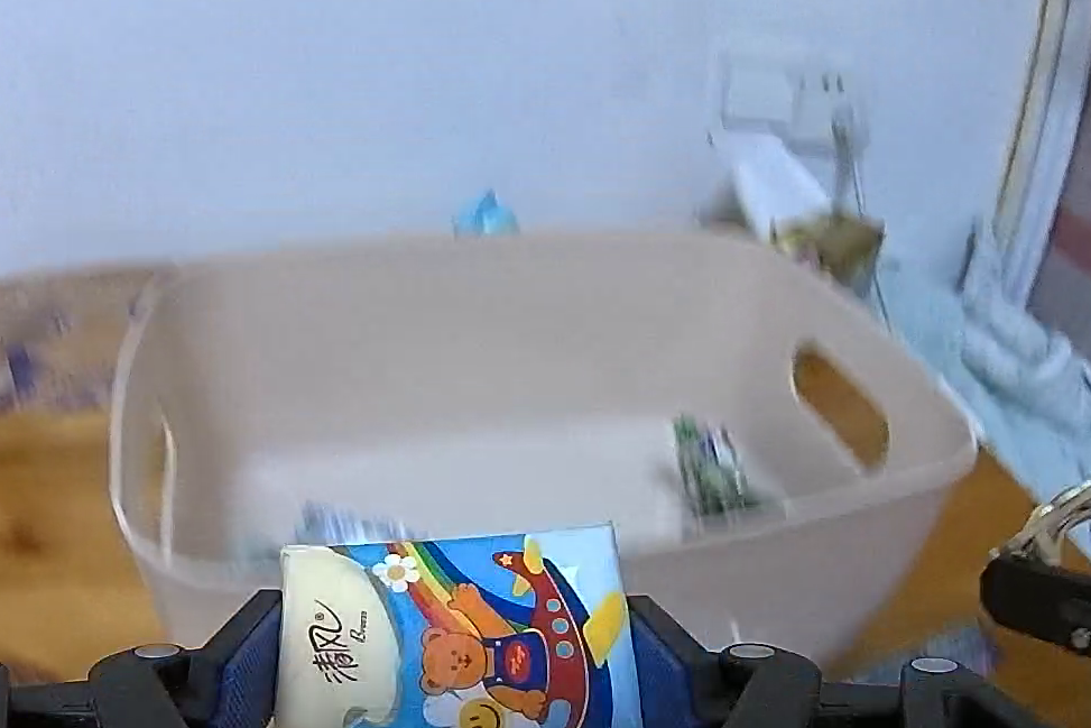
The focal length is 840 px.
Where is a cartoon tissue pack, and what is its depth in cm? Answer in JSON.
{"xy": [443, 661], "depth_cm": 13.1}
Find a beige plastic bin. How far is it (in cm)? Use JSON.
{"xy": [449, 388], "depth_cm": 40.5}
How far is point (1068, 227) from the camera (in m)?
0.693
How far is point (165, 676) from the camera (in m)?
0.100
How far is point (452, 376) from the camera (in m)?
0.402
